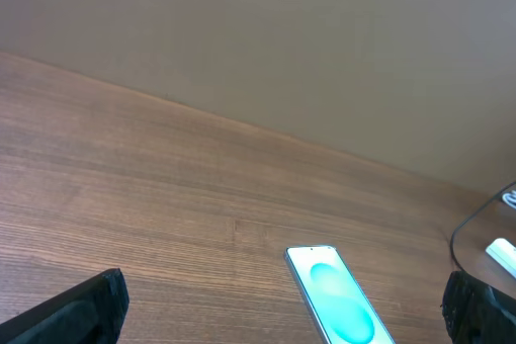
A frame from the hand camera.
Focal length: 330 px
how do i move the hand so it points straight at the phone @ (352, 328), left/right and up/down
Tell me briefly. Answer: 5.9cm to the right and 19.7cm down, roughly.
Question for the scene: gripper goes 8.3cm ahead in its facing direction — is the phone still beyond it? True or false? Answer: true
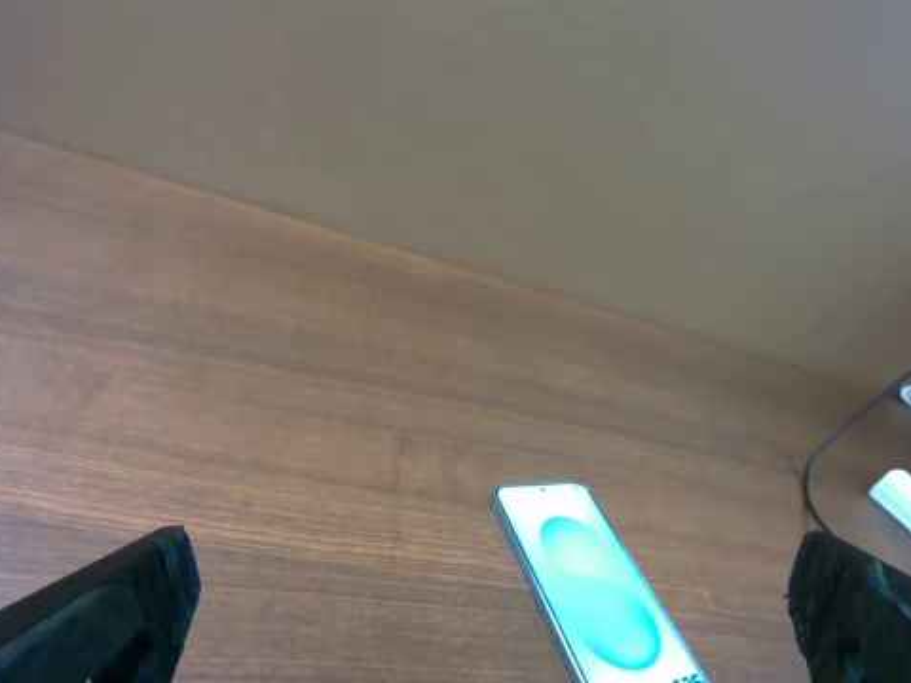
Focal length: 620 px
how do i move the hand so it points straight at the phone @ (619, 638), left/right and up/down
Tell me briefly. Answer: 5.9cm to the right and 19.7cm down, roughly.
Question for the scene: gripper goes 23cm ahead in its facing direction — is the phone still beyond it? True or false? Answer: false
